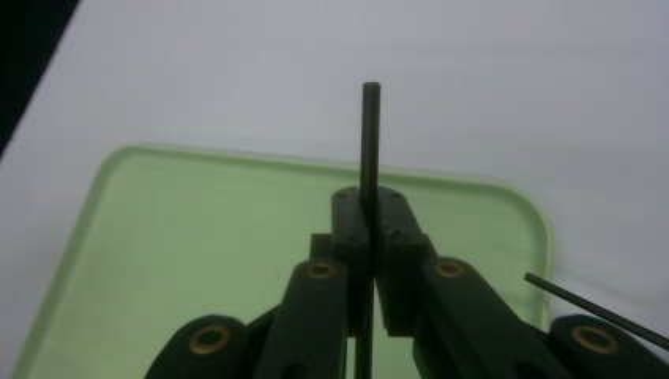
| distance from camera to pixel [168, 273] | 27.6 centimetres |
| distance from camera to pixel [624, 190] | 19.8 centimetres |
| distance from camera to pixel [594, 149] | 20.9 centimetres |
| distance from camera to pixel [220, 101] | 31.4 centimetres |
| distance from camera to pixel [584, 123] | 21.5 centimetres |
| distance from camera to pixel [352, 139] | 26.1 centimetres |
